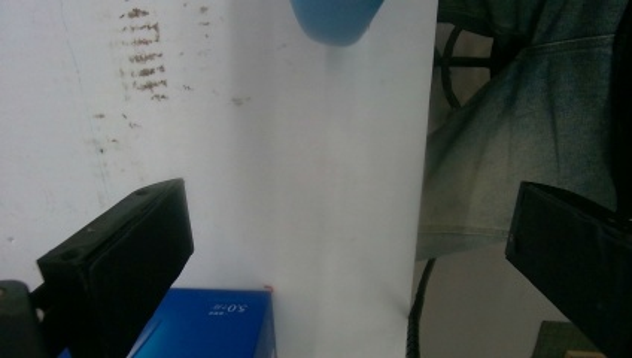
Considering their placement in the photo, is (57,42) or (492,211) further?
(492,211)

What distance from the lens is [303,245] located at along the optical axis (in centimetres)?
31.4

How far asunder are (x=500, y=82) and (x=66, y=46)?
46.4cm

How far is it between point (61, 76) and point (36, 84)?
0.03 meters

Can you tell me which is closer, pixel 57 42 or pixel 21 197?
pixel 57 42

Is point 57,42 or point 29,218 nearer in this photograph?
point 57,42

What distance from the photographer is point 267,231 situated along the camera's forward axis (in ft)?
1.02

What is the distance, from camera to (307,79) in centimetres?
26.7

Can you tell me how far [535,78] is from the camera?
0.38m

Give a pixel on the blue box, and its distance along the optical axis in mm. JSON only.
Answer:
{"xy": [212, 325], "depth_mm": 286}

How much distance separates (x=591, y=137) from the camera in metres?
0.36

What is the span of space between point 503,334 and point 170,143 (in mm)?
1226

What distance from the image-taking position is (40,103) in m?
0.28

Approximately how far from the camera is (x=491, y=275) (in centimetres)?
101.7

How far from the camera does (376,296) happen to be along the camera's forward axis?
12.90 inches

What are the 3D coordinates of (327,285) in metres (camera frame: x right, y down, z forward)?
(0.011, 0.107, 0.326)

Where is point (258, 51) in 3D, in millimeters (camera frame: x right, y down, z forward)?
(-47, -104, 262)
